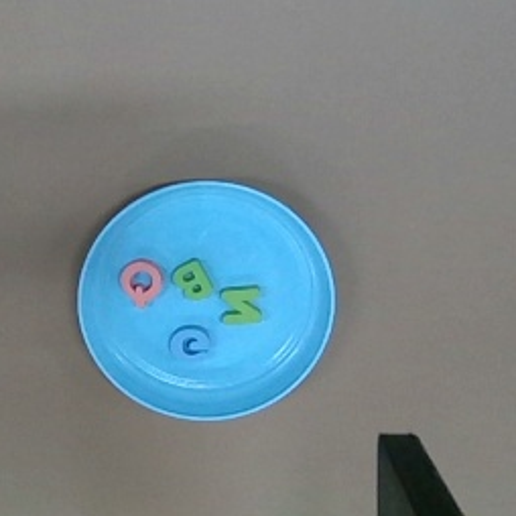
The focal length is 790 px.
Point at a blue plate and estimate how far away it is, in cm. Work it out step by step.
Position in the image: (135, 362)
Edges: (78, 300), (334, 300)
Size in pixels = 334 − 78 = 256 px
Physical size ≈ 19.7 cm
Distance from the camera = focal length × physical size / size in pixels = 790 × 19.7 / 256 = 60.8 cm
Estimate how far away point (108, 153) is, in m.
0.603
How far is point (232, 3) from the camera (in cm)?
57.6
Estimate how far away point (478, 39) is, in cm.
58.2
